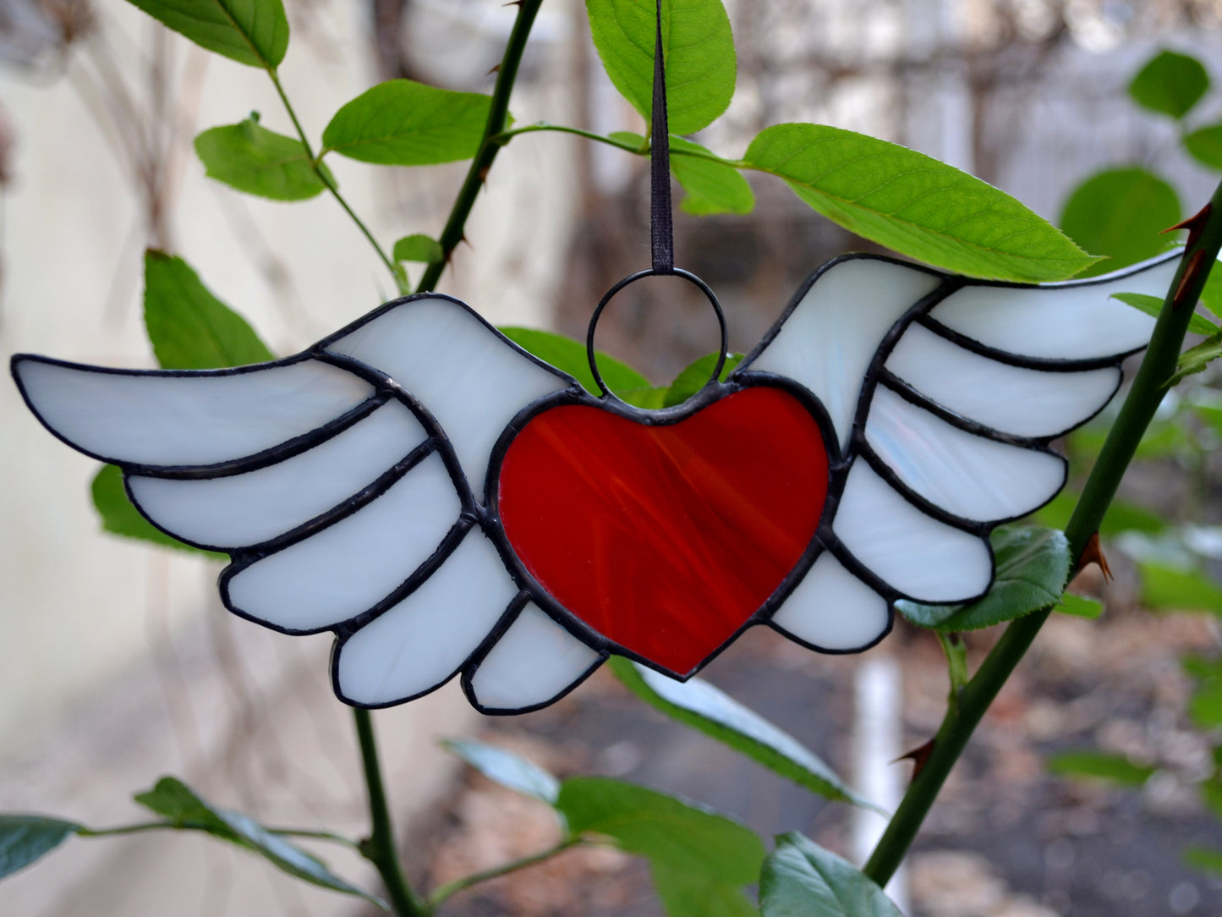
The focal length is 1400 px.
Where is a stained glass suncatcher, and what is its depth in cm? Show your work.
Position in the image: (611, 494)
Edge pixels: (150, 519), (1107, 400)
Apparent span = √((1107 − 150)² + (519 − 400)²) = 964 px
Physical span ≈ 15.1 cm
Depth = focal length × physical span ÷ apparent span = 1400 × 15.1 ÷ 964 = 21.9 cm
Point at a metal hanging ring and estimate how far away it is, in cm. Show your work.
Position in the image: (636, 279)
Edge pixels: (585, 337), (720, 304)
Apparent span = √((720 − 585)² + (337 − 304)²) = 139 px
Physical span ≈ 2.1 cm
Depth = focal length × physical span ÷ apparent span = 1400 × 2.1 ÷ 139 = 21.2 cm
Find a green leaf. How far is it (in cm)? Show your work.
Position in the image: (914, 203)
Edge pixels: (755, 140), (1081, 269)
Apparent span = √((1081 − 755)² + (269 − 140)²) = 351 px
Physical span ≈ 5.3 cm
Depth = focal length × physical span ÷ apparent span = 1400 × 5.3 ÷ 351 = 21.1 cm
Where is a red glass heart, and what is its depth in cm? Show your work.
Position in the image: (666, 516)
Edge pixels: (510, 538), (825, 494)
Apparent span = √((825 − 510)² + (538 − 494)²) = 318 px
Physical span ≈ 5.0 cm
Depth = focal length × physical span ÷ apparent span = 1400 × 5.0 ÷ 318 = 22.0 cm
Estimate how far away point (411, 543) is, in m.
0.213
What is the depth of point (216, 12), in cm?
21.7
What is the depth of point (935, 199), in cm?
20.8
